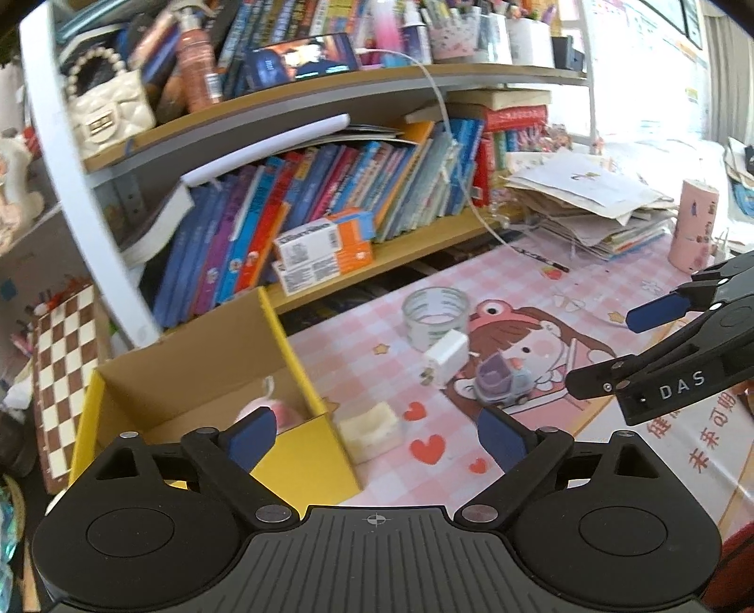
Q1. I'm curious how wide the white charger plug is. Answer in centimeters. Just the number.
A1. 5.9

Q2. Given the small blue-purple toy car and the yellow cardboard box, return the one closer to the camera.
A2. yellow cardboard box

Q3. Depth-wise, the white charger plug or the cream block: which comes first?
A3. cream block

